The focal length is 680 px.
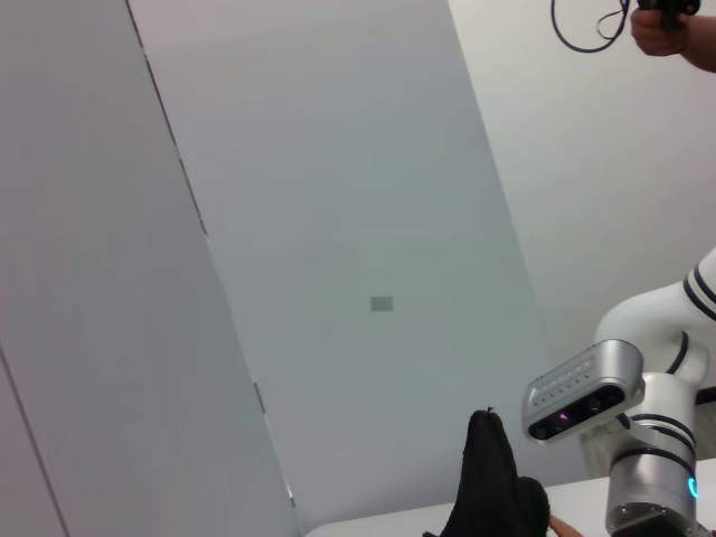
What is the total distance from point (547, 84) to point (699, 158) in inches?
21.22

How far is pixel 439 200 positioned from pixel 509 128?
1289mm

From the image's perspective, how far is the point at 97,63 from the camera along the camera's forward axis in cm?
78.9

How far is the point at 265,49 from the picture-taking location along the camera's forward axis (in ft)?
2.984

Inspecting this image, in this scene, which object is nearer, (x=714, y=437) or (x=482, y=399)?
(x=482, y=399)

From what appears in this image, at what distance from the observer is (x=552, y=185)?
2.152 m

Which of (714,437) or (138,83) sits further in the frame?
(714,437)

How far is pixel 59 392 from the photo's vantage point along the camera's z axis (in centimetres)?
58.4

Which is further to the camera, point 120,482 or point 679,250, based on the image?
point 679,250

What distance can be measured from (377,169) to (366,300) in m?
0.179

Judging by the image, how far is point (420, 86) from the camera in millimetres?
897

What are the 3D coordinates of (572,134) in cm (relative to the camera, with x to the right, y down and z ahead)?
(67.5, -41.8, 209.0)

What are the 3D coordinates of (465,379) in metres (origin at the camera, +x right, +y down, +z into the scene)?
(0.158, 0.148, 0.934)

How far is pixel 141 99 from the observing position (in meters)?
0.876

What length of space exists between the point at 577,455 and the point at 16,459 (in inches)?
27.79

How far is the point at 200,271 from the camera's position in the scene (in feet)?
2.956

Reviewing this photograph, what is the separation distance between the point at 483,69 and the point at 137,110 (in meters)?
1.368

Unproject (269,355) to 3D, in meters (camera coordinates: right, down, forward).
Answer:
(-0.115, 0.117, 0.958)

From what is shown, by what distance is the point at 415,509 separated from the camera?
0.942 m

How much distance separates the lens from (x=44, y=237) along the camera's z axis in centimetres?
61.8

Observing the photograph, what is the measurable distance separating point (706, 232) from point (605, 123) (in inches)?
18.92

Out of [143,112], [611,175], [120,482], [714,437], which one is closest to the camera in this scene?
[120,482]

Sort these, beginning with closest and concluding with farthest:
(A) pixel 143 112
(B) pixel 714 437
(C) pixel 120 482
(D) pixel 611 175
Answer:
(C) pixel 120 482 → (A) pixel 143 112 → (B) pixel 714 437 → (D) pixel 611 175
